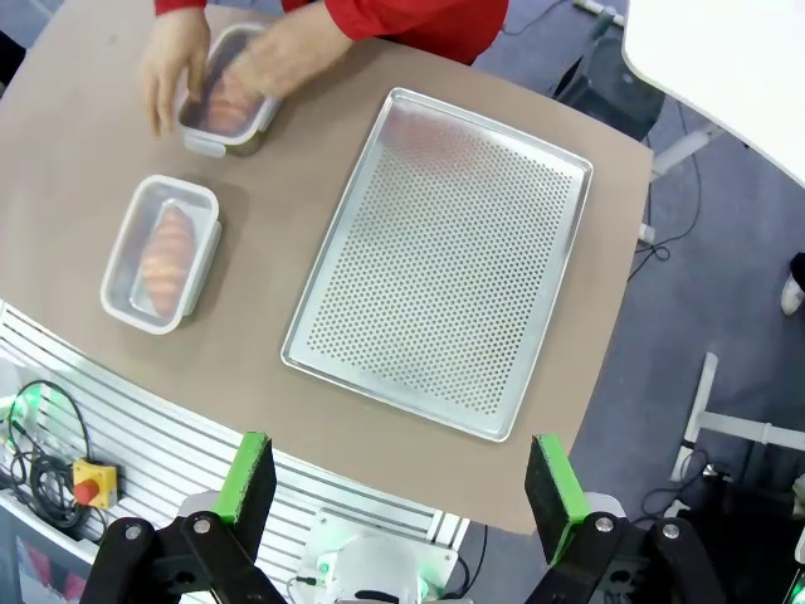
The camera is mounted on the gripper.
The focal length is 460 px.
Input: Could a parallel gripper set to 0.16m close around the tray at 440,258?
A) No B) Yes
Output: A
